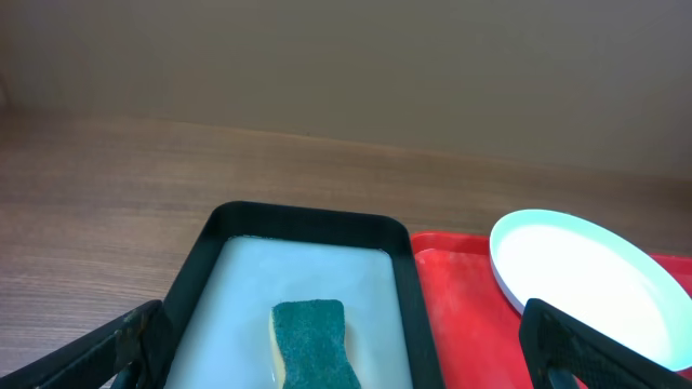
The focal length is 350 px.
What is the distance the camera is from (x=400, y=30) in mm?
512

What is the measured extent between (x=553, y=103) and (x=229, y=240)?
543 millimetres

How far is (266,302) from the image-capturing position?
11.56 inches

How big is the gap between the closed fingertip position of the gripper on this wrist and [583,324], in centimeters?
5.6

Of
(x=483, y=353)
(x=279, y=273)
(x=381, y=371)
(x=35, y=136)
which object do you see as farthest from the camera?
(x=35, y=136)

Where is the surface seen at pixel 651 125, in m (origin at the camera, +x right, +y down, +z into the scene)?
(0.521, -0.119, 0.594)

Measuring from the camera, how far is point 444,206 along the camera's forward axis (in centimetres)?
46.3

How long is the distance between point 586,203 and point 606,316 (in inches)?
9.84

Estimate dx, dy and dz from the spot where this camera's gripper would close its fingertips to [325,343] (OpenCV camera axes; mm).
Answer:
(-13, 67, 143)

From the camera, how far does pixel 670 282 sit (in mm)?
337

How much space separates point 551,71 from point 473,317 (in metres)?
0.436

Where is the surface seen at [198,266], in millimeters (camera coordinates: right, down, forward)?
(-121, 58, 285)

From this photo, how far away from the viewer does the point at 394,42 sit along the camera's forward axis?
0.521 m

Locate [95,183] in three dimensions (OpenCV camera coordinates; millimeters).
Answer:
(-298, -15, 412)

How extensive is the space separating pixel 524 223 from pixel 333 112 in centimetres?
33.5

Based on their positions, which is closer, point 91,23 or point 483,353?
point 483,353

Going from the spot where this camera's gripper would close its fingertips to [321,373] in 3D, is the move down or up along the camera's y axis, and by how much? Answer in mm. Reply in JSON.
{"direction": "down", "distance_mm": 78}

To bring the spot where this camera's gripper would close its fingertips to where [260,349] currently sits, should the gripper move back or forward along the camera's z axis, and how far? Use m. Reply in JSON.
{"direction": "forward", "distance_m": 0.162}

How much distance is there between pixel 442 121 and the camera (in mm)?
589

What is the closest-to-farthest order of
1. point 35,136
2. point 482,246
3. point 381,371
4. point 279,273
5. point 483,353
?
point 381,371, point 483,353, point 279,273, point 482,246, point 35,136

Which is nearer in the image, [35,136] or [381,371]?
[381,371]

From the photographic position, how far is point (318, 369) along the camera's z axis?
0.728 ft

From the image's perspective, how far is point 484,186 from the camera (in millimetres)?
528

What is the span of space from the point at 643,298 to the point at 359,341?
0.965ft

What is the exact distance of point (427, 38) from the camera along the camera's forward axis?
51.8 centimetres

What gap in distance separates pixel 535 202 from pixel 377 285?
0.313 m

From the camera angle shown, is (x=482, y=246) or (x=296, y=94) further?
(x=296, y=94)
